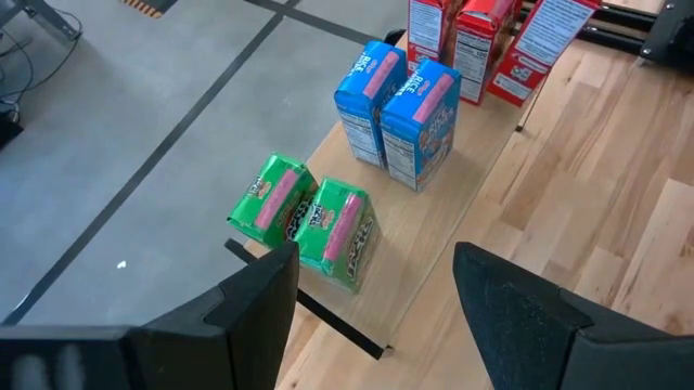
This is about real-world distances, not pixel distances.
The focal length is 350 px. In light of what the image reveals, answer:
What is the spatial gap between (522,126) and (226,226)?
133.8cm

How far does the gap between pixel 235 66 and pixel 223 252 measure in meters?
1.09

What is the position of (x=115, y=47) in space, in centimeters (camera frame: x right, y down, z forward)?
(-151.5, -97.9, 225.2)

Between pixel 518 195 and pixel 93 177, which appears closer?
pixel 518 195

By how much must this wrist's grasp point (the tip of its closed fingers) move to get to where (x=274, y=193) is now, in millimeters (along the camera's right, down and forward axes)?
(-72, -23, 182)

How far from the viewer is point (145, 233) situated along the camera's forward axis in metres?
1.65

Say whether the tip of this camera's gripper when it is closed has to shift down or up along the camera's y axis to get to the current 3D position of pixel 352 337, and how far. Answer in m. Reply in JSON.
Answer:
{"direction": "down", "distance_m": 0.109}

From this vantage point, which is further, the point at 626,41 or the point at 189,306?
the point at 626,41

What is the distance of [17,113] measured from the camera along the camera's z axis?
212.9 cm

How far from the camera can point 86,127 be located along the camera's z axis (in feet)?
6.59

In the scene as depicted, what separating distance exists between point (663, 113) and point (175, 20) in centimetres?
256.2

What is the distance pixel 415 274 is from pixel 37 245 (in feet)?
7.01

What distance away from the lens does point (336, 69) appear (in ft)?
6.01

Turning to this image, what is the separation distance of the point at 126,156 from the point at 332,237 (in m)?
2.01

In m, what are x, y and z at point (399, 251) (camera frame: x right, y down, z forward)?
(0.054, 0.058, 0.379)

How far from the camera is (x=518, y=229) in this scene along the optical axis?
20.08 inches

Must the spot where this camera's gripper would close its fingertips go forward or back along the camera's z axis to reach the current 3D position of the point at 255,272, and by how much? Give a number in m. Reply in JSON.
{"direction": "back", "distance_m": 0.029}

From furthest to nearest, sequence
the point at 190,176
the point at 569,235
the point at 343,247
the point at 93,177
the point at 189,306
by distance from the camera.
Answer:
the point at 93,177
the point at 190,176
the point at 569,235
the point at 343,247
the point at 189,306

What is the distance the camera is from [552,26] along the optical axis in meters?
0.30

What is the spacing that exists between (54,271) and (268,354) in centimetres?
212.9

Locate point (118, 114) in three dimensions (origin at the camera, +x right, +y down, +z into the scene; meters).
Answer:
(-1.329, -0.483, 2.006)

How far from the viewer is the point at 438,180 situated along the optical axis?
15.89 inches

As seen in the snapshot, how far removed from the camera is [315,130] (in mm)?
1706

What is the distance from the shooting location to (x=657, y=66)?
571mm

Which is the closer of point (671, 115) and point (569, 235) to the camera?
point (569, 235)

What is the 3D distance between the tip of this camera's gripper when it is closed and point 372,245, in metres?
0.25

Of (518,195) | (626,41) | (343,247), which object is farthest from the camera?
(626,41)
